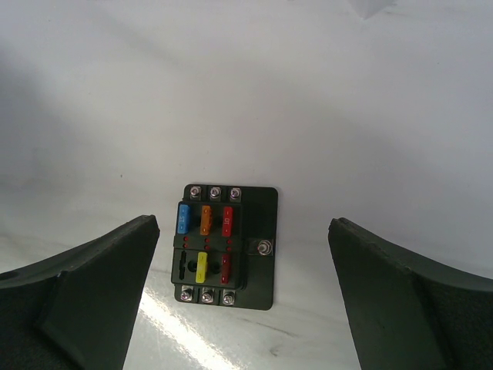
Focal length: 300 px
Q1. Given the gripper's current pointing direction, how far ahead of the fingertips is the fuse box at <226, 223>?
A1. 2.4cm

